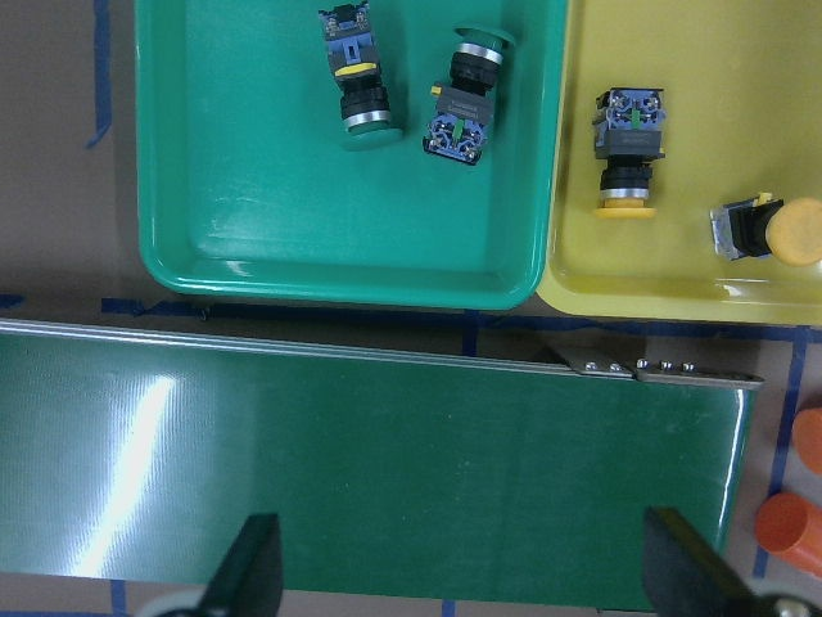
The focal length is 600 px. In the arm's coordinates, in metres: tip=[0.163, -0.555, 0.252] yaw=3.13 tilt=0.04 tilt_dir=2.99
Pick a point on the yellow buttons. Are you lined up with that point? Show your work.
Yellow buttons: at (627, 143)
Where the gripper would land: (424, 372)
Offset right in the picture ≈ 0.128 m
Offset up in the picture ≈ 0.130 m
Picture right, in the arm's axes = (cos(yaw), sin(yaw)) = (cos(3.13), sin(3.13)) = (-1.000, 0.012)
Picture up, in the arm's axes = (-sin(yaw), cos(yaw)) = (-0.012, -1.000)
Move = offset right × picture right + offset up × picture up = 0.128 × (-1.000, 0.012) + 0.130 × (-0.012, -1.000) = (-0.130, -0.128) m
Target = tip + move = (0.163, -0.555) + (-0.130, -0.128) = (0.033, -0.683) m
Length of the move = √((-0.130)² + (-0.128)²) = 0.182 m
Lined up (within 0.02 m)? 0.182 ≥ 0.02, so no
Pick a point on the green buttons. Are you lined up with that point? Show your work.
Green buttons: at (353, 77)
Where the gripper would land: (424, 372)
Offset right in the picture ≈ -0.035 m
Offset up in the picture ≈ 0.169 m
Picture right, in the arm's axes = (cos(yaw), sin(yaw)) = (cos(3.13), sin(3.13)) = (-1.000, 0.012)
Picture up, in the arm's axes = (-sin(yaw), cos(yaw)) = (-0.012, -1.000)
Move = offset right × picture right + offset up × picture up = -0.035 × (-1.000, 0.012) + 0.169 × (-0.012, -1.000) = (0.033, -0.169) m
Target = tip + move = (0.163, -0.555) + (0.033, -0.169) = (0.196, -0.724) m
Length of the move = √(0.033² + (-0.169)²) = 0.172 m
Lined up (within 0.02 m)? 0.172 ≥ 0.02, so no
